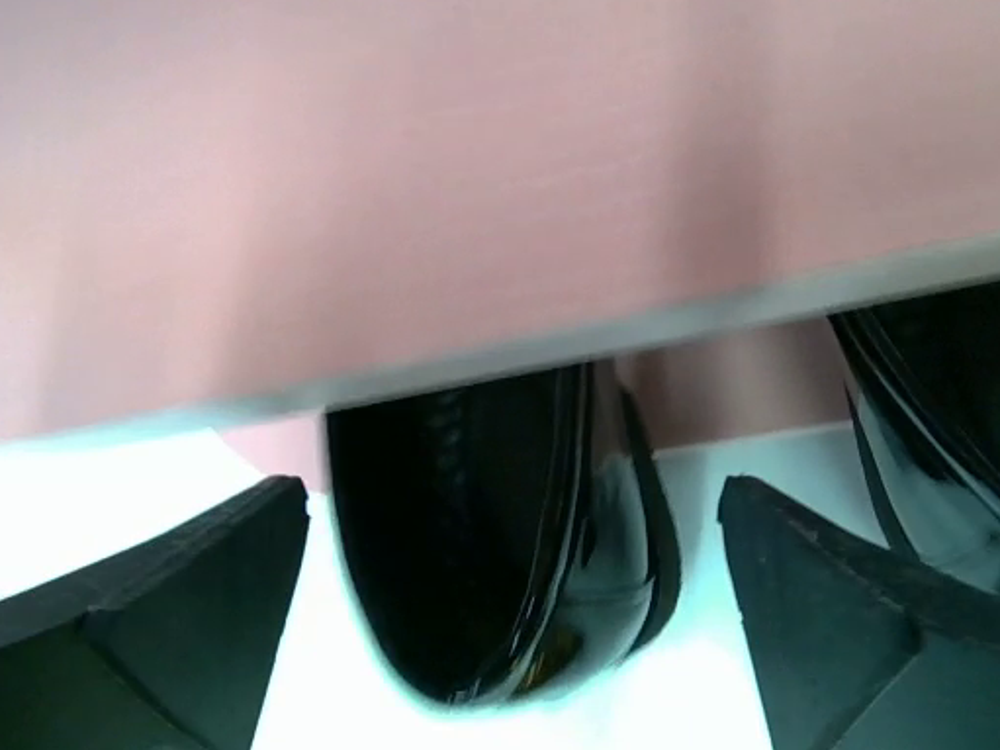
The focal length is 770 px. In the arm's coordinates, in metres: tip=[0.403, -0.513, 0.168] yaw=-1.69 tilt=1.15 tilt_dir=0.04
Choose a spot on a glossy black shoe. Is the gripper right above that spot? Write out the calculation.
Glossy black shoe: pixel (507, 531)
Going straight down, the gripper lands at: (546, 498)
Error right in the image ~ -0.008 m
Error up in the image ~ -0.007 m
Image right, in the arm's axes = (cos(yaw), sin(yaw)) = (cos(-1.69), sin(-1.69)) = (-0.119, -0.993)
Image up, in the arm's axes = (-sin(yaw), cos(yaw)) = (0.993, -0.119)
Move = error right * image right + error up * image up = -0.008 * (-0.119, -0.993) + (-0.007) * (0.993, -0.119) = (-0.006, 0.009) m
New position = tip + move = (0.403, -0.513) + (-0.006, 0.009) = (0.397, -0.504) m
Distance to move = sqrt((-0.006)**2 + 0.009**2) = 0.011 m
Lined up (within 0.02 m)? 0.011 < 0.02, so yes
